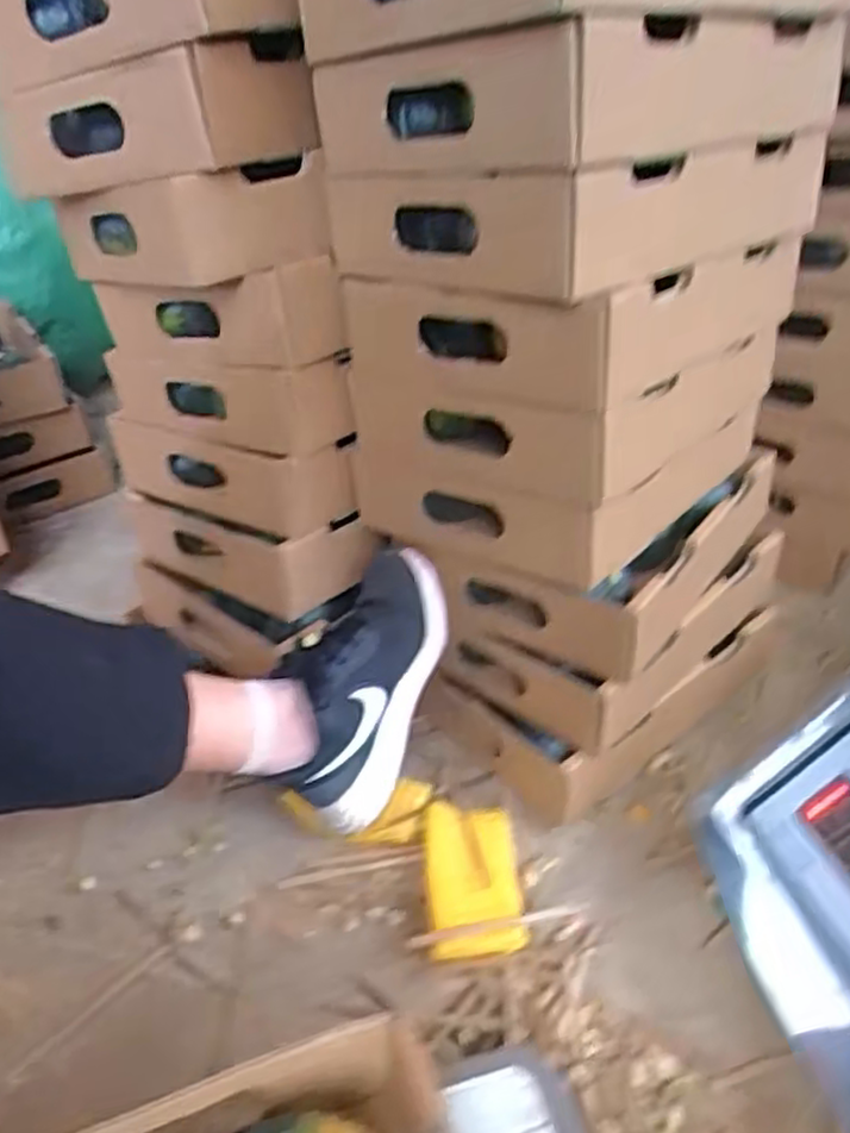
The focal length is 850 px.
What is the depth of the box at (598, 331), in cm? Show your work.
Edges: (352, 357), (786, 319)
Real size: about 33.8 cm
Size in pixels = sqrt((786 - 352)^2 + (357 - 319)^2) = 436 px
Distance from the camera = focal length * real size / size in pixels = 850 * 33.8 / 436 = 65.9 cm
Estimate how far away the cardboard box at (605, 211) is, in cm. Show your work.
Edges: (333, 251), (818, 207)
Real size: about 35.2 cm
Size in pixels = sqrt((818 - 333)^2 + (251 - 207)^2) = 487 px
Distance from the camera = focal length * real size / size in pixels = 850 * 35.2 / 487 = 61.4 cm
